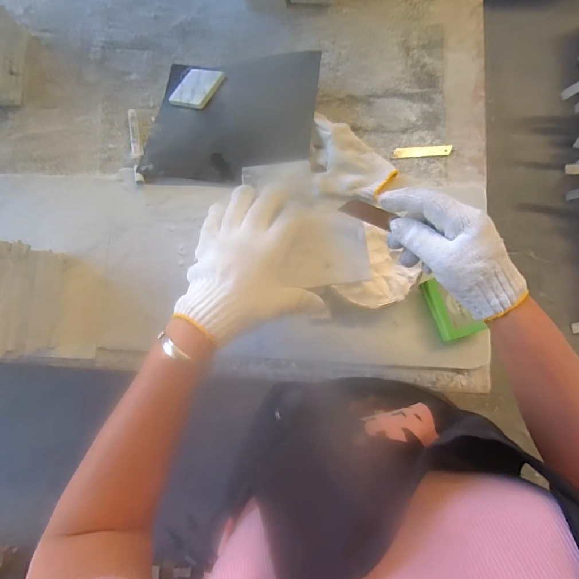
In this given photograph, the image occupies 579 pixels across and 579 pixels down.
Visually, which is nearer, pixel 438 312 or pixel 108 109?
pixel 438 312

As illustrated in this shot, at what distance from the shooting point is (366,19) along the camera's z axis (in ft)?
2.02

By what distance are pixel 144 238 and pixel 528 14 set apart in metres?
2.06

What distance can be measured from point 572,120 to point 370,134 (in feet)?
4.46

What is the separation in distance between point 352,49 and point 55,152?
1.831 feet

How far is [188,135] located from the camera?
563mm

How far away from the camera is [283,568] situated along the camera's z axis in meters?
0.18

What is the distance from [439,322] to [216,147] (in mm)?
447

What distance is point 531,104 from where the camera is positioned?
1450 millimetres

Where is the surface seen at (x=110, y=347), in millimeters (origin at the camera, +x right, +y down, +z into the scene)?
(-287, 93, 549)

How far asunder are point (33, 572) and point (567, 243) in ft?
6.45

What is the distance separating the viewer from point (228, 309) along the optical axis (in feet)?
0.97

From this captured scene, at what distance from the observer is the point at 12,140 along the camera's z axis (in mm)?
606

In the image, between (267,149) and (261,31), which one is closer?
(267,149)

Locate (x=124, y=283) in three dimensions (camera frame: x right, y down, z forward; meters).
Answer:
(-0.268, -0.010, 0.555)

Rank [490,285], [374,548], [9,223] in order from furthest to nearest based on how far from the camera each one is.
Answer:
[9,223] > [490,285] > [374,548]

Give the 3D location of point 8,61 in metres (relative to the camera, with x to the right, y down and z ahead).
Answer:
(-0.489, -0.398, 0.596)

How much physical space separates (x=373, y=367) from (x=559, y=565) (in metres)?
0.35

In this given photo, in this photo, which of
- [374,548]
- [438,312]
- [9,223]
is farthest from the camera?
[9,223]

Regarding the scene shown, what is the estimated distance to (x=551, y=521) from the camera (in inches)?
7.78

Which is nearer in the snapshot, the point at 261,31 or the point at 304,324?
the point at 304,324

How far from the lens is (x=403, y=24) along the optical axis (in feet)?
2.00

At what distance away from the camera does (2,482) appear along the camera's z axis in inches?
57.10
